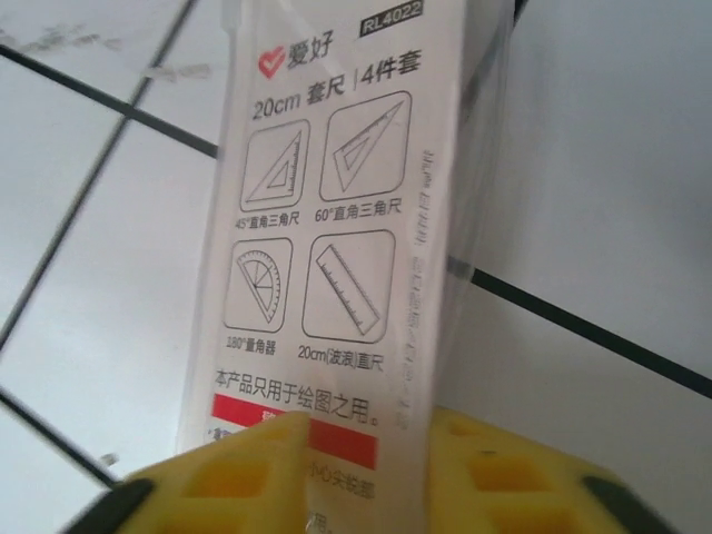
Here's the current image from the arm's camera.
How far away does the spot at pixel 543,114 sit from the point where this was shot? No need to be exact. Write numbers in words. one hundred fifteen millimetres
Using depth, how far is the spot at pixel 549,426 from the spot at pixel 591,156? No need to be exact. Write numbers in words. sixty-eight millimetres
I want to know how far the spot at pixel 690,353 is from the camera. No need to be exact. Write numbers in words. ninety-nine millimetres
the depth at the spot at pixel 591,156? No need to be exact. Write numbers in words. one hundred ten millimetres
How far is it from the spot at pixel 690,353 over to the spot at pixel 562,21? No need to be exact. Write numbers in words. ninety millimetres
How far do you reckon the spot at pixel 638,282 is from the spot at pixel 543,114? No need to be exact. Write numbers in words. forty-nine millimetres
